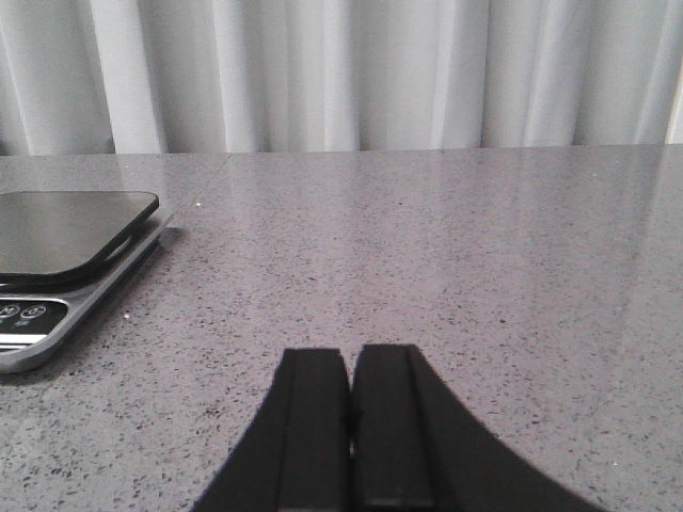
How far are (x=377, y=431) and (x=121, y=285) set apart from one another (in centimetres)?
31.3

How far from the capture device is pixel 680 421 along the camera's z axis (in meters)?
0.235

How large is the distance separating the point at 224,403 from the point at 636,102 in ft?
2.198

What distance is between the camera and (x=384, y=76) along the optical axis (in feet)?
2.247

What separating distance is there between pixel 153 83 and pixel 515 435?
1.969 ft

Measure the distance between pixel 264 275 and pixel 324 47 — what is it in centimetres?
38.3

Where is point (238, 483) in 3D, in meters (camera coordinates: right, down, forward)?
(-0.013, 0.031, 0.067)

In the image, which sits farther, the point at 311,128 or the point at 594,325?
the point at 311,128

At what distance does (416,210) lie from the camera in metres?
0.484

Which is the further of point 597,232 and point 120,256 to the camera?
point 597,232

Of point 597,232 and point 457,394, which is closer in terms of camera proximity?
point 457,394

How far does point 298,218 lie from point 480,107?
1.138ft

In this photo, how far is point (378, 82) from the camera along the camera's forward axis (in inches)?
27.06

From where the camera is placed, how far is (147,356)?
0.285 metres

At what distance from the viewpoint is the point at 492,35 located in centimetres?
66.4

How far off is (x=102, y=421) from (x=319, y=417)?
7.80 inches

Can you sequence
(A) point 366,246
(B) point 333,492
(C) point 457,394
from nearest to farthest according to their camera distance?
(B) point 333,492, (C) point 457,394, (A) point 366,246

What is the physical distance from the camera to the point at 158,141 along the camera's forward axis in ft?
2.260

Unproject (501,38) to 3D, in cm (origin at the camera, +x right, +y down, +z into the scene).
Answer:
(20.4, -25.7, 66.4)

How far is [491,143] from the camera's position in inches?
28.10

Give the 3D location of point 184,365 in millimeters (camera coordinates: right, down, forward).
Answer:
(-81, 64, 278)

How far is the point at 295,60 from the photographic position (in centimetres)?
68.1

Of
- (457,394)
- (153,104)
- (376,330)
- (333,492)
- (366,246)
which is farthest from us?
(153,104)
